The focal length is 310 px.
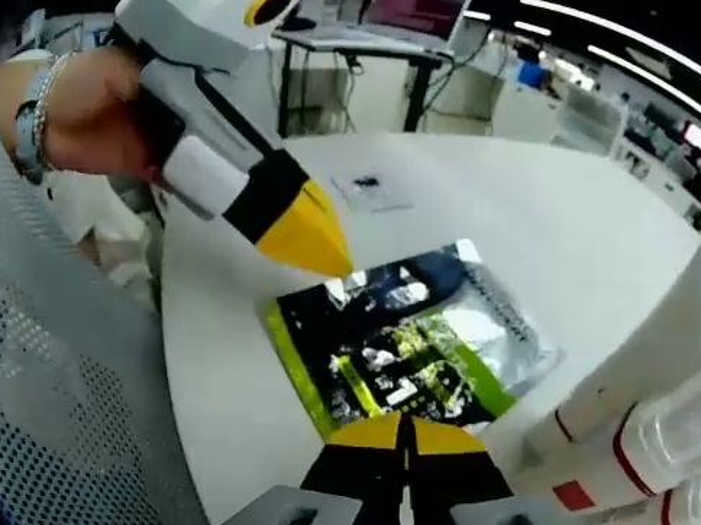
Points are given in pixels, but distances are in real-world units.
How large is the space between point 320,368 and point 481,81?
11.454 feet

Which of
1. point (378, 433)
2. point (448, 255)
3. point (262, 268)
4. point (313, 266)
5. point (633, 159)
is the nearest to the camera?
point (378, 433)

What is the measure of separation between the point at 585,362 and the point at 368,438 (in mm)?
178

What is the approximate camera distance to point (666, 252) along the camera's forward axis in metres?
0.314

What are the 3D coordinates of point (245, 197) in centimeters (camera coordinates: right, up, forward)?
(-4.2, 2.6, 11.5)

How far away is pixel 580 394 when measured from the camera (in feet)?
0.307

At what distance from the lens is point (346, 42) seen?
14.79 inches

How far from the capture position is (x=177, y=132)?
3.65 inches

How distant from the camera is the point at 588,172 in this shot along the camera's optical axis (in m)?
0.504

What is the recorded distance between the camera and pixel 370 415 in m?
0.134

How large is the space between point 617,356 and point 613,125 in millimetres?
1933

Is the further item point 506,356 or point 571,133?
point 571,133

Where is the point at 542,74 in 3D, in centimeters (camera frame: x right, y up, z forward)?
(166.0, 180.4, 203.0)

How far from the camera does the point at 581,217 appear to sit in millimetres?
324

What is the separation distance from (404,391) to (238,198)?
0.119 meters

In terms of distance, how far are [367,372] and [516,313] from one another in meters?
0.114

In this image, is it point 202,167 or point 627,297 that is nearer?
point 202,167

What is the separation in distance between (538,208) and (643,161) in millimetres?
2219

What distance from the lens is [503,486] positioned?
52 mm

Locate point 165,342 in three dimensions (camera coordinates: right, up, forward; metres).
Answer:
(-0.112, -0.044, 0.154)

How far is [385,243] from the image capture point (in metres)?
0.232

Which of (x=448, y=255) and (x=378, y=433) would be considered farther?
(x=448, y=255)

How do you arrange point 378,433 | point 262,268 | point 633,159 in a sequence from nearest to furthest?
1. point 378,433
2. point 262,268
3. point 633,159
